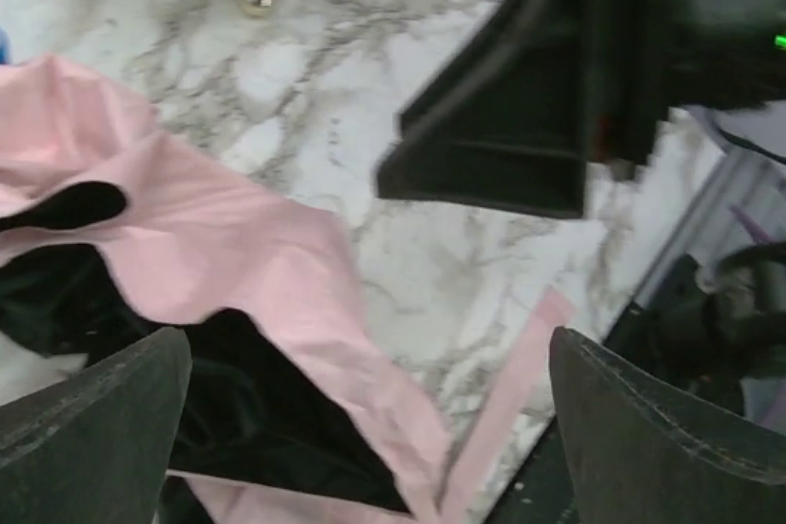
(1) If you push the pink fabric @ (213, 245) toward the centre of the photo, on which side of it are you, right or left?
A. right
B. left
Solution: B
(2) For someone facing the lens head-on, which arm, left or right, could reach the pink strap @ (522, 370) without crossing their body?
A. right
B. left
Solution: B
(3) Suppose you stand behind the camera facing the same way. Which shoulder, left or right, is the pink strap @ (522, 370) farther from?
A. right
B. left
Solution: B
